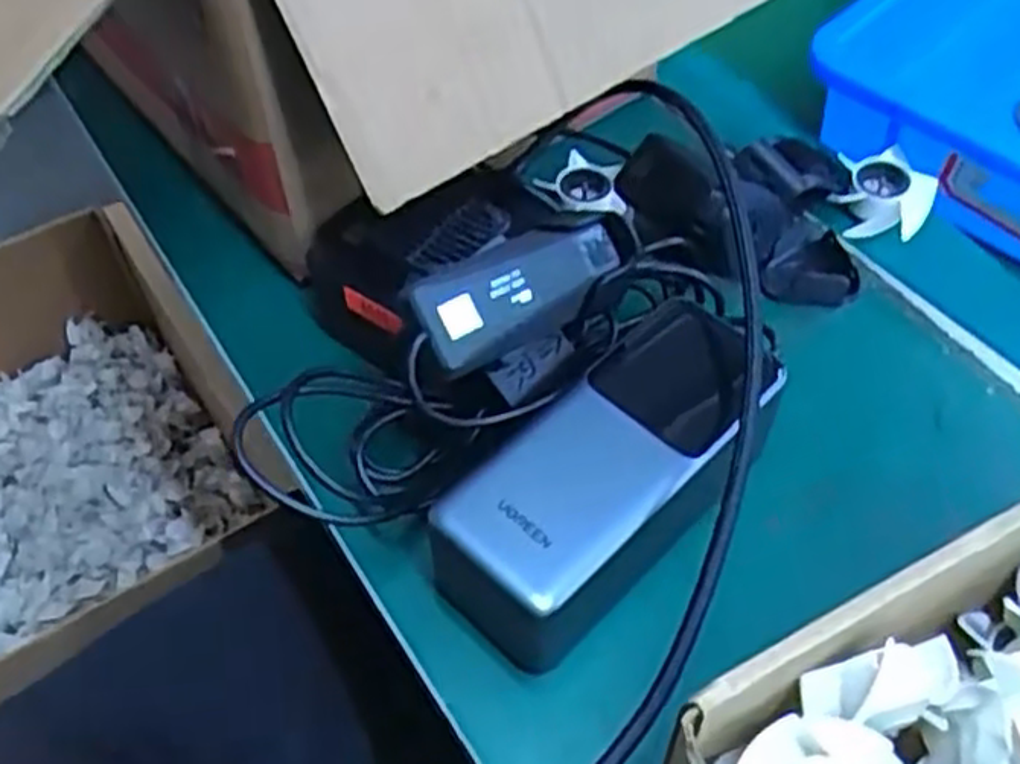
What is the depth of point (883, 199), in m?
0.428
